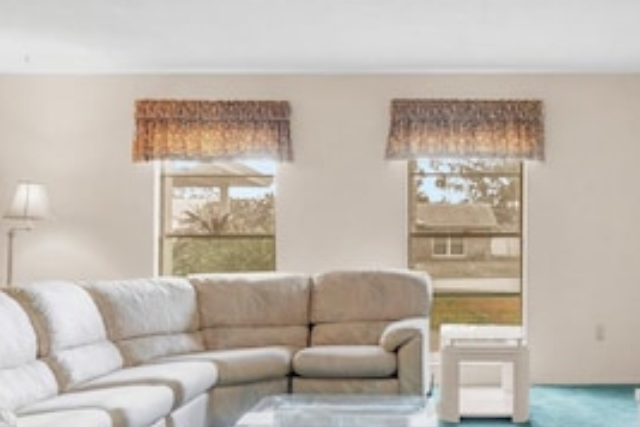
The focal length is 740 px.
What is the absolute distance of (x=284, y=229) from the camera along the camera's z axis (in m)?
5.83

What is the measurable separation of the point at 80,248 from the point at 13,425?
387cm

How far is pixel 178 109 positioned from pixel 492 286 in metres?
2.81

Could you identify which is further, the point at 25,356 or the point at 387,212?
the point at 387,212

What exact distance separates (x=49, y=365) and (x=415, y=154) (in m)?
2.97

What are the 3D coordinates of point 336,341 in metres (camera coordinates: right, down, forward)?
(0.13, 0.85, 4.87)

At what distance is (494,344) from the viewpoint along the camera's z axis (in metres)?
4.35

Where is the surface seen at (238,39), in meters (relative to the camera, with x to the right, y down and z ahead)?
(-0.49, -1.11, 4.94)

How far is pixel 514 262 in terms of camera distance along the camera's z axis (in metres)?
5.70

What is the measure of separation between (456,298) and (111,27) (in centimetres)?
313

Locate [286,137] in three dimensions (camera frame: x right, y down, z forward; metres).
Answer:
(-0.23, -0.57, 5.77)

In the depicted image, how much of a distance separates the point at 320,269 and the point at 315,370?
1441 mm

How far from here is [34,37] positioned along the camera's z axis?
506cm

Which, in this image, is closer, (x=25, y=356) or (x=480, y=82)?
(x=25, y=356)

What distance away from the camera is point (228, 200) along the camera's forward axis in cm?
608

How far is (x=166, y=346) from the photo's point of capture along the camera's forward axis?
184 inches

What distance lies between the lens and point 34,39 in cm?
513

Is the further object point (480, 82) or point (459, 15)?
point (480, 82)

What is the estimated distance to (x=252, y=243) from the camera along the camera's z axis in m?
6.02

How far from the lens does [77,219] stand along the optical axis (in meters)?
6.13

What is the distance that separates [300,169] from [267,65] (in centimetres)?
81
